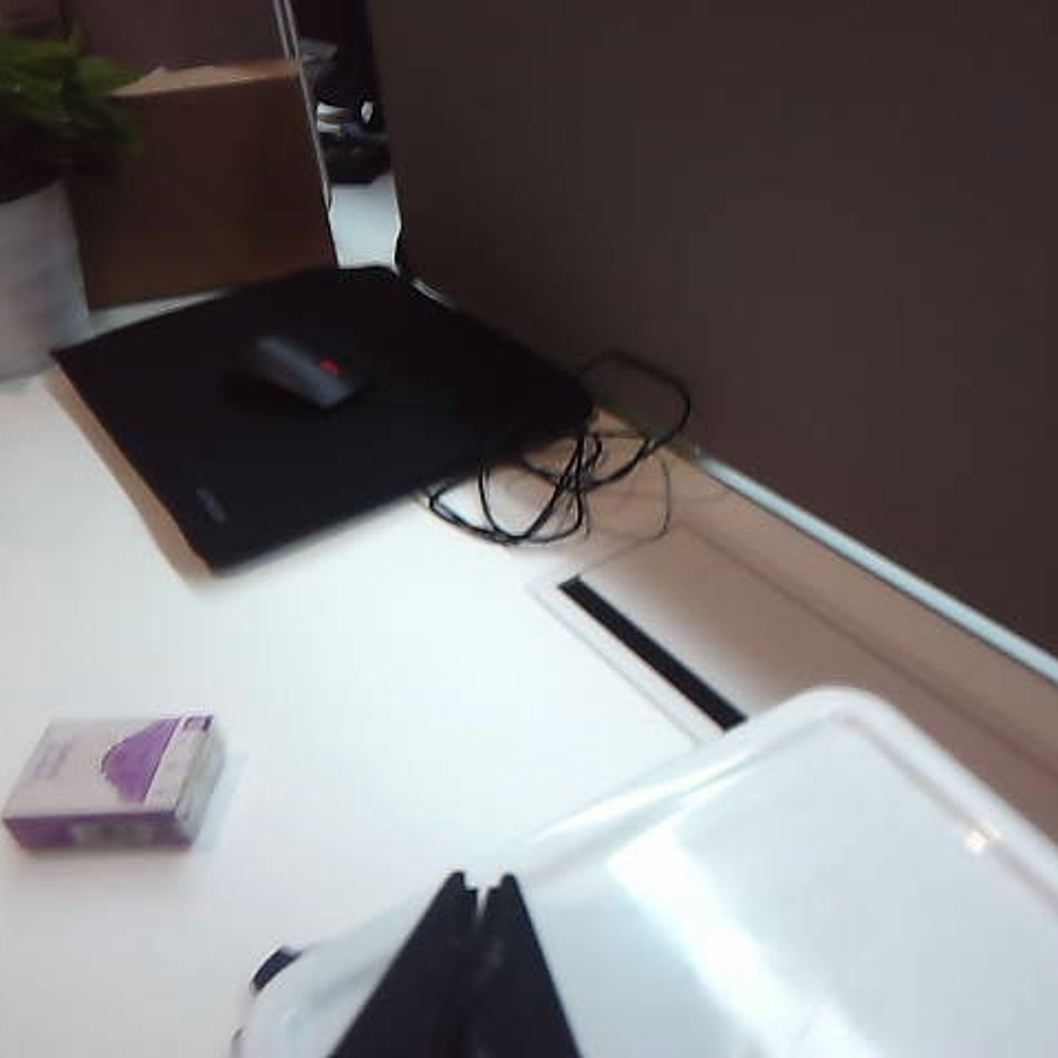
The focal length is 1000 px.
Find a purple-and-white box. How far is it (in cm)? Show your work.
Location: (104, 781)
Edge pixels: (109, 721), (115, 844)
Size in the image = √((115 - 109)² + (844 - 721)²) = 123 px
Physical size ≈ 5.5 cm
Distance = focal length · physical size / size in the image = 1000 · 5.5 / 123 = 44.7 cm
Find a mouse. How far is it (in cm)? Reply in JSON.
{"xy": [285, 362], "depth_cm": 71.1}
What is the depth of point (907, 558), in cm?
51.6
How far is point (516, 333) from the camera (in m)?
0.77
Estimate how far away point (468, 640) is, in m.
0.53
